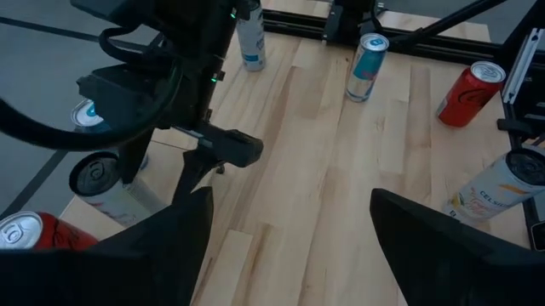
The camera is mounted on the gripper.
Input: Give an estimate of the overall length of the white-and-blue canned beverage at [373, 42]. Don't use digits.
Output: fourteen centimetres
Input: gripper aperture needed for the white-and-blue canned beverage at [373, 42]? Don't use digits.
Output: five centimetres
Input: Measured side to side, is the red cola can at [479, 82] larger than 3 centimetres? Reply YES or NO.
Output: YES
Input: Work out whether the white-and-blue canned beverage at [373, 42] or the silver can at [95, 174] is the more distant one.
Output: the white-and-blue canned beverage
